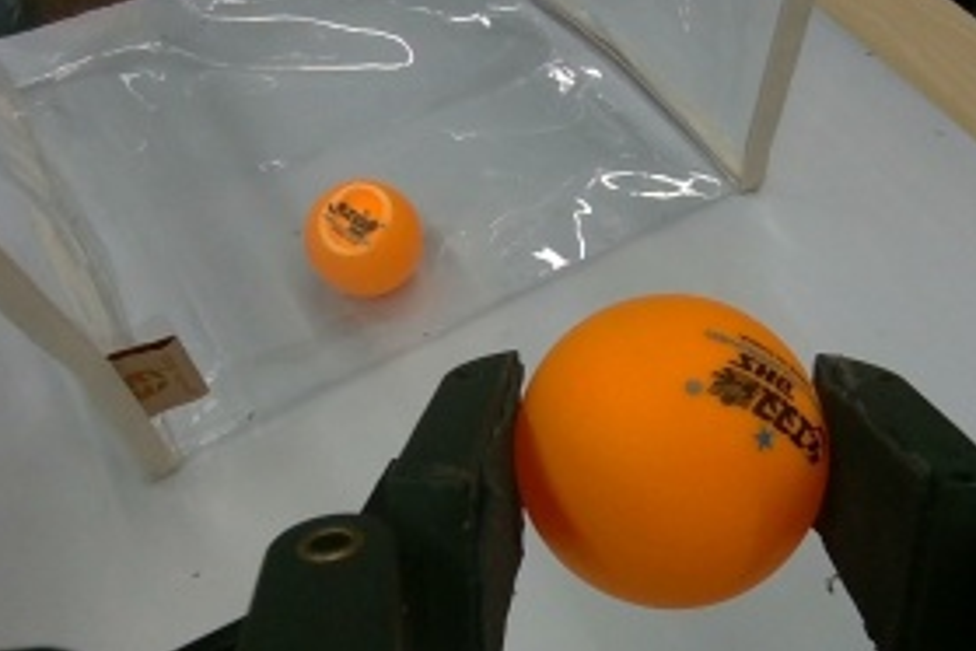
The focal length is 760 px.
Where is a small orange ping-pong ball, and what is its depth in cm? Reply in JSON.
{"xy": [365, 239], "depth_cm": 25.1}
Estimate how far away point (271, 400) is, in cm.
25.7
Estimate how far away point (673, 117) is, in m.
0.333
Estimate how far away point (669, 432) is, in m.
0.071
